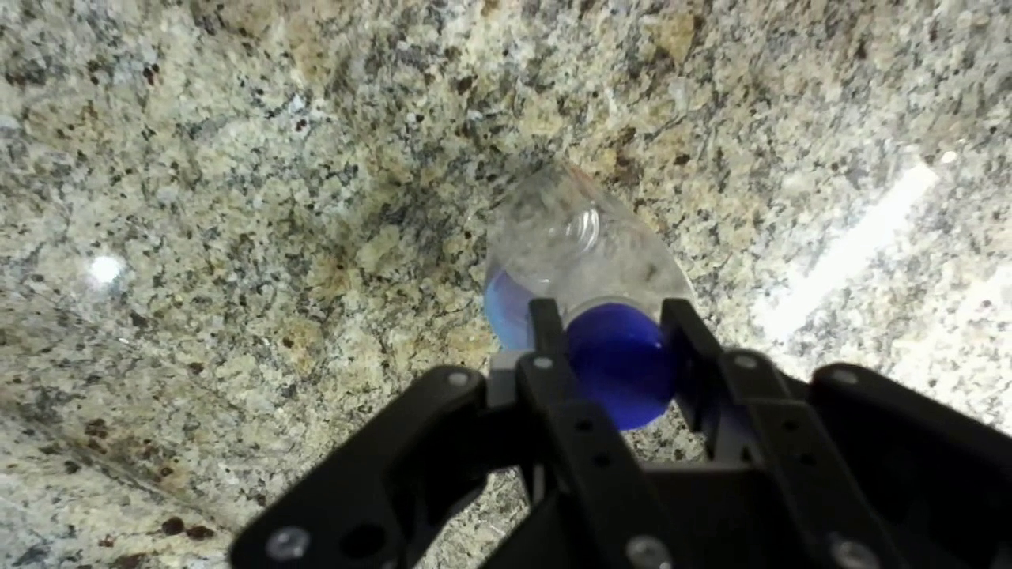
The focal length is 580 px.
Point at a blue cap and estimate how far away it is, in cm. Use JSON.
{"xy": [620, 358], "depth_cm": 14.3}
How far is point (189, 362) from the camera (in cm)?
34.3
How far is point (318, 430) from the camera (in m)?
0.36
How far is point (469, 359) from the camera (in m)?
0.34
